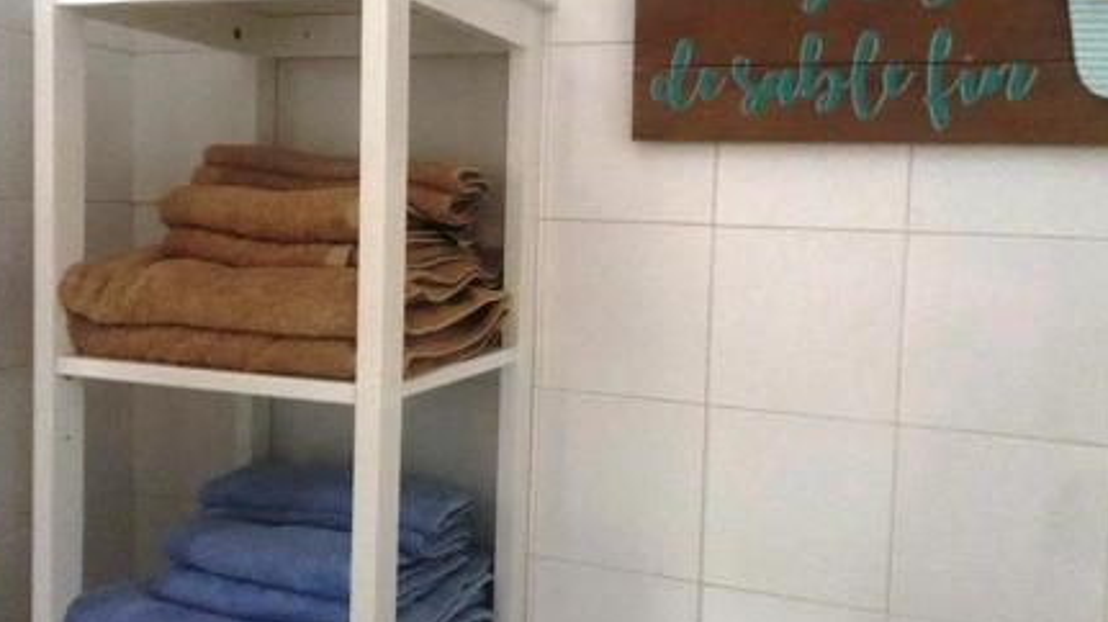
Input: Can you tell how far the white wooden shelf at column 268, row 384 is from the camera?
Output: 1.28 m
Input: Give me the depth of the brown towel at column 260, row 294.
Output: 1.29 m
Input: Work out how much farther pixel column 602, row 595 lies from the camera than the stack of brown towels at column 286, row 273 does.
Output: 0.22 m
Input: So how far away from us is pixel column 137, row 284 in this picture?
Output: 1.33 m
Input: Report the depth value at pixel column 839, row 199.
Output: 1.42 m
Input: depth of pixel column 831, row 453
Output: 1.44 m
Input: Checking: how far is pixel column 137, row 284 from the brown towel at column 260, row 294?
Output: 0.13 m
